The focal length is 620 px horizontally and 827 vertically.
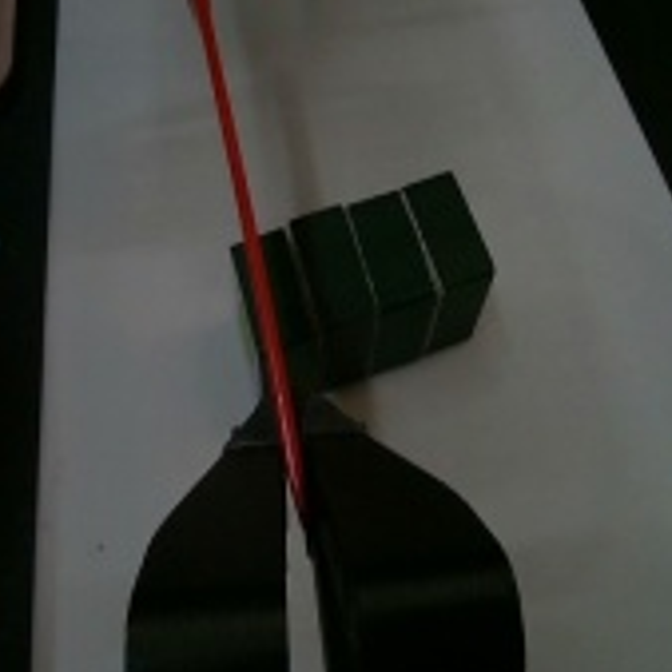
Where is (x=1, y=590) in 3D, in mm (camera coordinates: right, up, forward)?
(-115, -66, 201)

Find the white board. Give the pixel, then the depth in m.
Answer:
[586,248], 0.267 m

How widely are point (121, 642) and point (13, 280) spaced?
12.5 cm

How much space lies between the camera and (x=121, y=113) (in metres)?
0.284

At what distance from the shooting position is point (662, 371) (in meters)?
0.246

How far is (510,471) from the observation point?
0.228 meters

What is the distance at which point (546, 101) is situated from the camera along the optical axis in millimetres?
299

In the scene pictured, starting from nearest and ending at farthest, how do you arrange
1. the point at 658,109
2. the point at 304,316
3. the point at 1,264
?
the point at 304,316
the point at 1,264
the point at 658,109

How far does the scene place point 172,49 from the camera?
0.985ft

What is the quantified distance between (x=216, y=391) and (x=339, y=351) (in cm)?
5.2

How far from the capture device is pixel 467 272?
0.706ft

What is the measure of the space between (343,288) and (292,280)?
0.058ft

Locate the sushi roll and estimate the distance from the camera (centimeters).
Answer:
[367,272], 21.1 centimeters

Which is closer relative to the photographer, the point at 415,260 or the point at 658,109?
the point at 415,260

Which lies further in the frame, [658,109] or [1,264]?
[658,109]

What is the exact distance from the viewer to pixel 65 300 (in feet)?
0.802

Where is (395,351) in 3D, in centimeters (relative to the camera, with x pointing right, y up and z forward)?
(2.2, -0.4, 22.9)

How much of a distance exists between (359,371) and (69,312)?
12.0 centimetres

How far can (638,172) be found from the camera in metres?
0.284
